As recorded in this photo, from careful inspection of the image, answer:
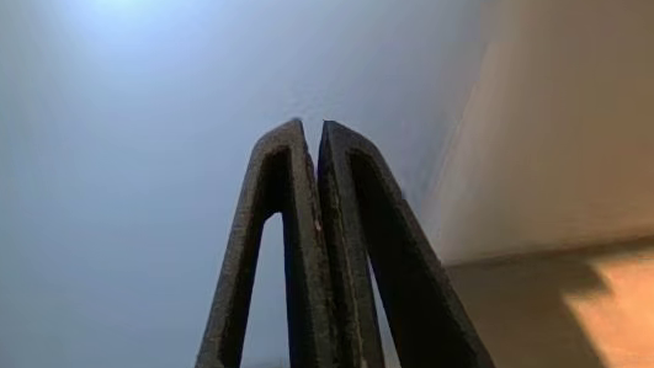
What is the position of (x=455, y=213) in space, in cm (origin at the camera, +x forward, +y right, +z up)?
(114.9, 17.4, -3.9)

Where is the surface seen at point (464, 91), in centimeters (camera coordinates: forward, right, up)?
(87.4, 14.3, 10.1)

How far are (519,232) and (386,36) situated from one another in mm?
544

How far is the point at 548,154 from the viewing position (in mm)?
1112

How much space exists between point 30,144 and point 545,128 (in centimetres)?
65.5

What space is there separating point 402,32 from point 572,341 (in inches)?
27.24

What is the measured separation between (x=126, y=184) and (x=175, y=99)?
0.119 metres

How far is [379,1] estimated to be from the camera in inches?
29.55

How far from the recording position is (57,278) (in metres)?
0.881

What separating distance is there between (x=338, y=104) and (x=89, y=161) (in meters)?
0.258

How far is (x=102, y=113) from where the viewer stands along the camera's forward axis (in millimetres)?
736

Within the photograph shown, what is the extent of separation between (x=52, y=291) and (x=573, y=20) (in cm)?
67.1

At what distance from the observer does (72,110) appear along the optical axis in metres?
0.722

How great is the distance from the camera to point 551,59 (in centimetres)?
97.8

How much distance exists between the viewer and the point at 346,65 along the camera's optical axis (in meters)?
0.793

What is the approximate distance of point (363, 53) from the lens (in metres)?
0.789

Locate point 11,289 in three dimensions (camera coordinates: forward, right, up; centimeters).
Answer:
(87.2, -35.5, -11.8)

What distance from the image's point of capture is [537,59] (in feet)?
3.181
